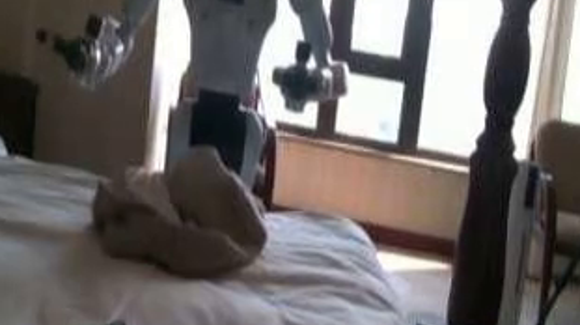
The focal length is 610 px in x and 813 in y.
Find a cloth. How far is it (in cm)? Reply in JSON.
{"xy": [165, 211], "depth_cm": 114.2}
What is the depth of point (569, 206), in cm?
371.4
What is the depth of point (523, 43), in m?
1.145
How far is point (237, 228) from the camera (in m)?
1.179
